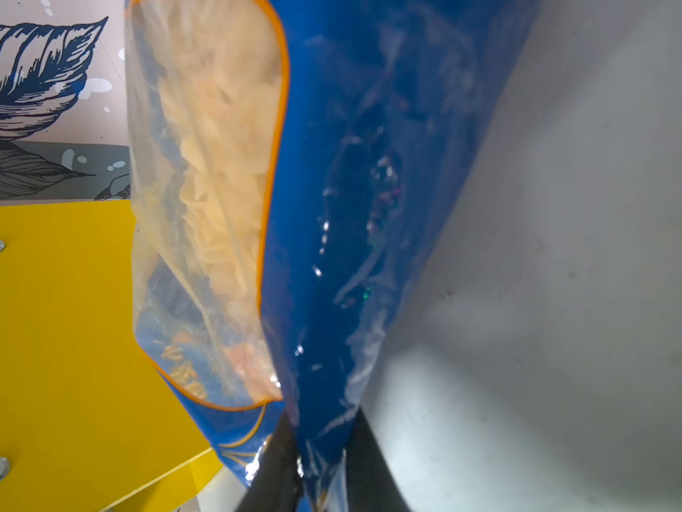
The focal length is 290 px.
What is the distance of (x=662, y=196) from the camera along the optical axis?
57mm

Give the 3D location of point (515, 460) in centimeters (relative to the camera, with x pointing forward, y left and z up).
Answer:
(8.7, -5.0, -5.5)

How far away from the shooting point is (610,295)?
0.214 ft

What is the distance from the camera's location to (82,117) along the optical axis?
335 millimetres

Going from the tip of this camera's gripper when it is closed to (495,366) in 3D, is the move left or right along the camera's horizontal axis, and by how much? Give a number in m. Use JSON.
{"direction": "right", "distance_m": 0.052}

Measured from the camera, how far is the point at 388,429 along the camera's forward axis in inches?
4.90

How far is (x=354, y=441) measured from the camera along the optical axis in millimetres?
75

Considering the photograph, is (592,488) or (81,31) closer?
(592,488)

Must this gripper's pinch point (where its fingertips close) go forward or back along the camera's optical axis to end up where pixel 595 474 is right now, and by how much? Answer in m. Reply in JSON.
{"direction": "back", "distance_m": 0.021}

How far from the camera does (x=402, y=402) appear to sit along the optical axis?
116 millimetres

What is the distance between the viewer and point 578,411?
0.074 m

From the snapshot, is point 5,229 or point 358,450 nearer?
point 358,450

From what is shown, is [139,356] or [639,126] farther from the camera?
[139,356]

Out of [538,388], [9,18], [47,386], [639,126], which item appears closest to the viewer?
[639,126]

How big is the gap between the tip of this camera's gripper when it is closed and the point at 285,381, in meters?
0.033

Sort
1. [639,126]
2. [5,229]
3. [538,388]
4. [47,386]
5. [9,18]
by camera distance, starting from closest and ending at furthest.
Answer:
1. [639,126]
2. [538,388]
3. [47,386]
4. [5,229]
5. [9,18]

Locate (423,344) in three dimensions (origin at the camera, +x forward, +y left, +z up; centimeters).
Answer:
(10.4, -2.9, -2.9)

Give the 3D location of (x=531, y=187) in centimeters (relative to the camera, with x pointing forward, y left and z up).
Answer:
(7.2, -4.5, 1.5)

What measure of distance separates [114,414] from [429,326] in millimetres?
175

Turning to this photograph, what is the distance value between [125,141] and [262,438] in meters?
0.443

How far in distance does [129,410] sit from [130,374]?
0.019 metres

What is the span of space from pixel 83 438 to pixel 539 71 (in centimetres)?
23.2

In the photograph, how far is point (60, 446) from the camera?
5.37 inches

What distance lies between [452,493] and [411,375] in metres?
0.039

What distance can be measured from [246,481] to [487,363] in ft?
0.319

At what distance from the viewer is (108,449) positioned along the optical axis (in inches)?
5.66

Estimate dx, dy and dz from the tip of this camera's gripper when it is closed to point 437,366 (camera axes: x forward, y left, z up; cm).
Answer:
(0.6, -4.0, 1.4)
